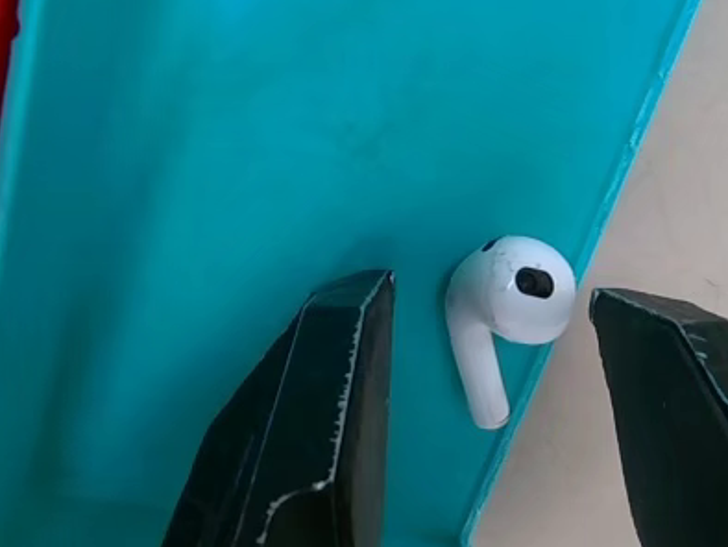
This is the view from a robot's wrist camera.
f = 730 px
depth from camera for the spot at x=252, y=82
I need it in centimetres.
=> ~10.1 centimetres
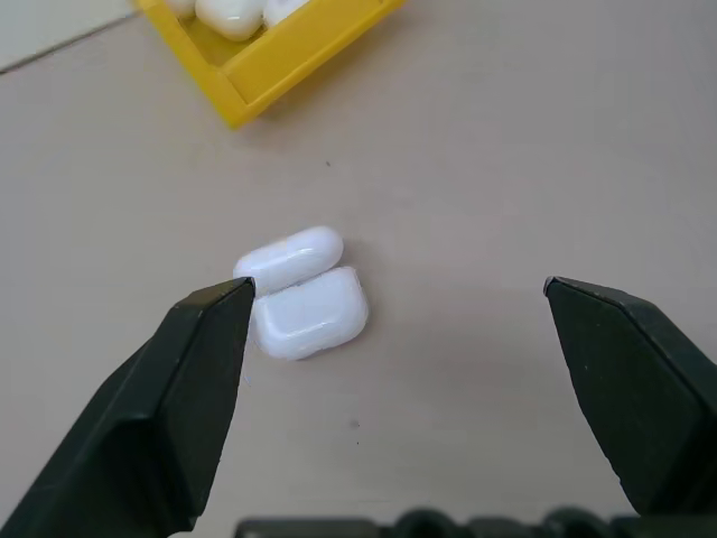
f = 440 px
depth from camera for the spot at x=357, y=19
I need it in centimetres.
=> ~20.1 centimetres
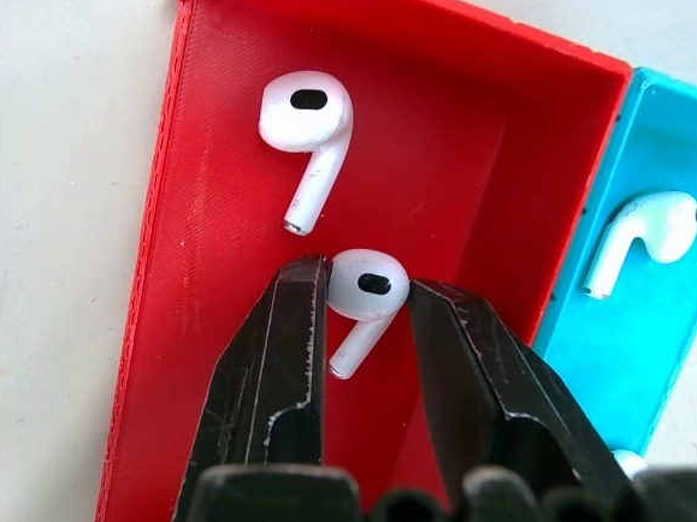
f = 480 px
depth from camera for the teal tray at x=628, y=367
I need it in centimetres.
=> ~13.5 centimetres
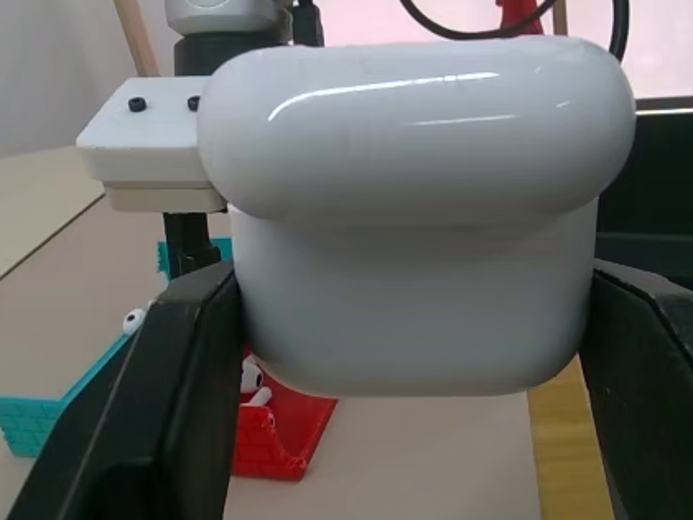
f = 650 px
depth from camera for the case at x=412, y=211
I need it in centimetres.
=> ~7.5 centimetres
